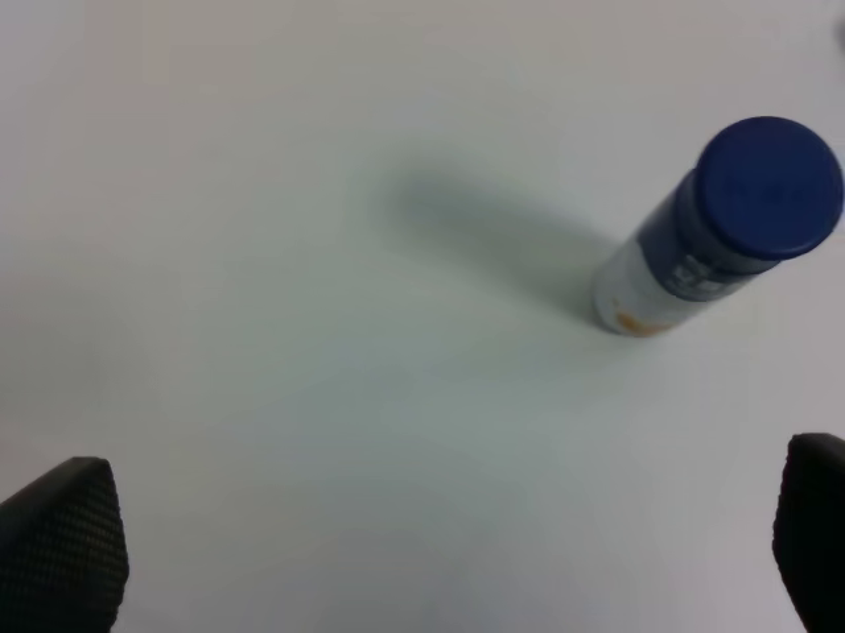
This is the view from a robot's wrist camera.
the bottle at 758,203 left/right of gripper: Right
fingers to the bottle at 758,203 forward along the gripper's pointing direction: 15.6 cm
